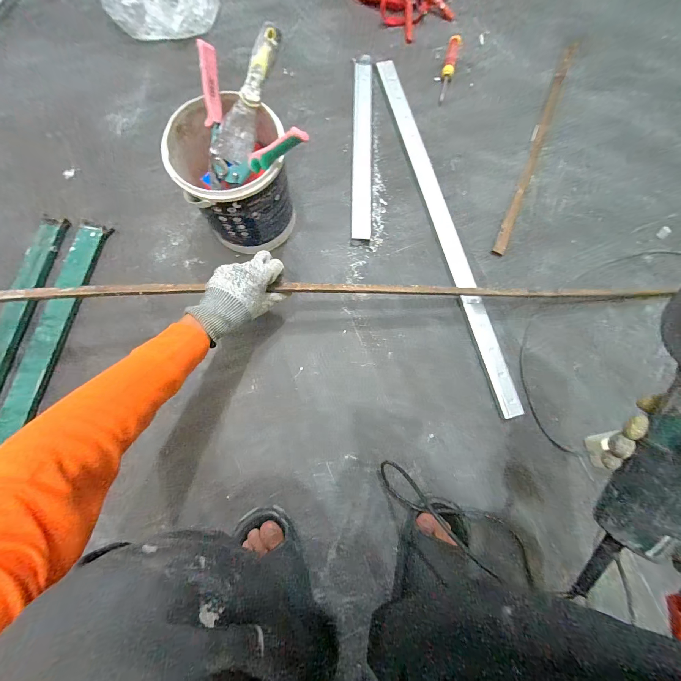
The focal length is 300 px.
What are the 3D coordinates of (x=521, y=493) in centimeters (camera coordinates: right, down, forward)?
(34.4, 29.1, 56.1)

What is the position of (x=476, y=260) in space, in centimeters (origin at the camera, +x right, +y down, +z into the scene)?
(29.4, -17.4, 63.8)

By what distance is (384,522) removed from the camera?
541 mm

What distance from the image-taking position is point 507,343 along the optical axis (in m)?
0.608

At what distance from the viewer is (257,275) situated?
0.436 meters

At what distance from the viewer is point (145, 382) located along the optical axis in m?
0.321

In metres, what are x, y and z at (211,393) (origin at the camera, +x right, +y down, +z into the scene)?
(-0.247, 0.101, 0.564)

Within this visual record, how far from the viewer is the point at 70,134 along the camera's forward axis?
2.096ft

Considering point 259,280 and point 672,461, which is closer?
point 672,461

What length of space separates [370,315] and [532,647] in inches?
19.67

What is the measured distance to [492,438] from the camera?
1.879 feet

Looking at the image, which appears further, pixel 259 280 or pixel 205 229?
pixel 205 229

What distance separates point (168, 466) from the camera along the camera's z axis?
0.544m

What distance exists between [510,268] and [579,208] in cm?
21.1

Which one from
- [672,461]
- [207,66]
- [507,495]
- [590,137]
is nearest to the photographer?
[672,461]

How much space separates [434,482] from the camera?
1.838ft

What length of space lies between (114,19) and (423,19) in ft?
2.364

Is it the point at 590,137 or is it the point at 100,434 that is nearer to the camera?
the point at 100,434

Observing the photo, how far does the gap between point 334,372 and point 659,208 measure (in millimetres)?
812

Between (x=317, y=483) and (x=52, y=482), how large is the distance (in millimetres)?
399

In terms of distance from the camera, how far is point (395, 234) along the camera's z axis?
2.089ft

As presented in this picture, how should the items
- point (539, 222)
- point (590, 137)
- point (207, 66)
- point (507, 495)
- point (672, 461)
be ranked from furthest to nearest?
1. point (590, 137)
2. point (539, 222)
3. point (507, 495)
4. point (207, 66)
5. point (672, 461)

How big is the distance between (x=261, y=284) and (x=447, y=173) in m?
0.524
